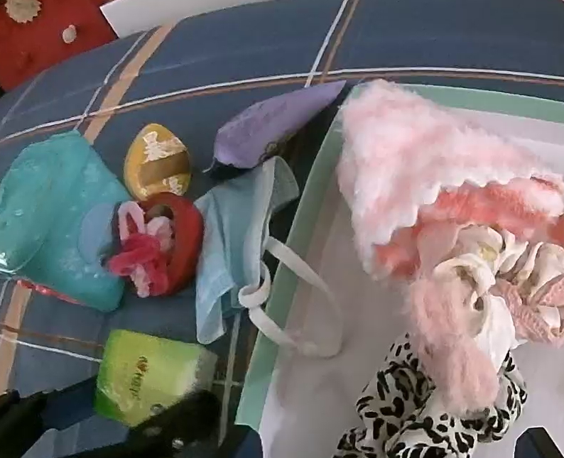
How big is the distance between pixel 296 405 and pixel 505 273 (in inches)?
4.25

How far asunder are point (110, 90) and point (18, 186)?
0.23 metres

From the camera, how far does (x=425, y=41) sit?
0.30 m

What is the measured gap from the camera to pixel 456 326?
11.8cm

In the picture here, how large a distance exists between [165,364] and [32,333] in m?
0.15

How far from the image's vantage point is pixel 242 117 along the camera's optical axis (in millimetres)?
242

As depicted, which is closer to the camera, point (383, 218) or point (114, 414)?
point (383, 218)

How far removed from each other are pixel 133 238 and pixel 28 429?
0.11 meters

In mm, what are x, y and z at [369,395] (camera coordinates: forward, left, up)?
(156, -33, -64)

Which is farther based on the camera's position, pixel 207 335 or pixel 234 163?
pixel 234 163

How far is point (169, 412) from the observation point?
16.9 centimetres

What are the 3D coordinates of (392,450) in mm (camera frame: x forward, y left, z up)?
(127, -35, -73)

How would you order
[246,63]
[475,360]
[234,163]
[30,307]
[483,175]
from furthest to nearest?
[246,63] > [30,307] > [234,163] > [483,175] > [475,360]

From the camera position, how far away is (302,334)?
0.20 metres

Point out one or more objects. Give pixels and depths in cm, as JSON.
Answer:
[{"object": "tray", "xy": [518, 113], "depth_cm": 21.1}, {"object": "scrunchie", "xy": [413, 454], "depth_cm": 12.8}]

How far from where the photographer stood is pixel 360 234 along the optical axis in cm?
15.8

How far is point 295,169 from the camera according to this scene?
26.2 centimetres

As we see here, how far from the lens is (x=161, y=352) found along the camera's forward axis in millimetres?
199
